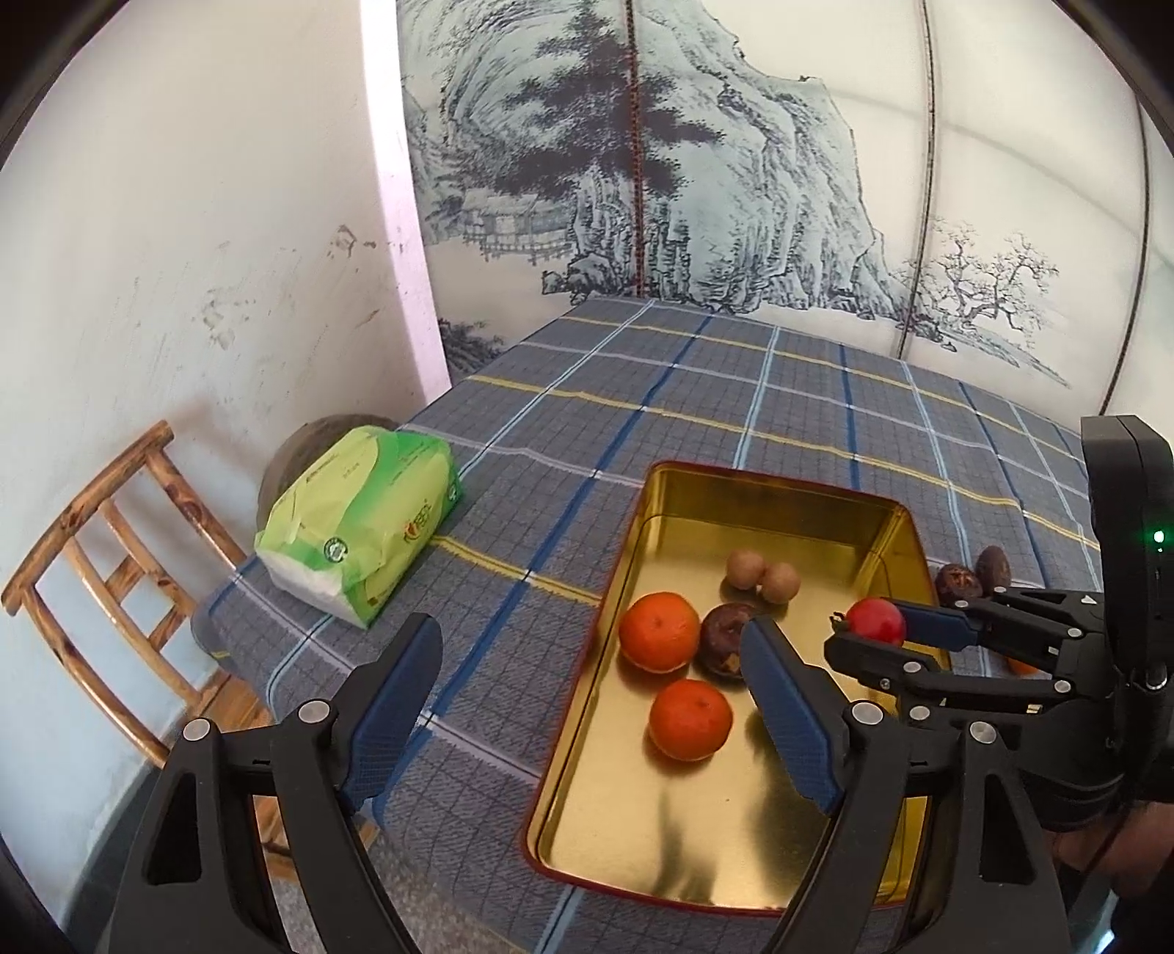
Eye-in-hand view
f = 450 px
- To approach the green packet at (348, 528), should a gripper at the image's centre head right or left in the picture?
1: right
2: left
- 2
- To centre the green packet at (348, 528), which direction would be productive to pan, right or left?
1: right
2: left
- 2
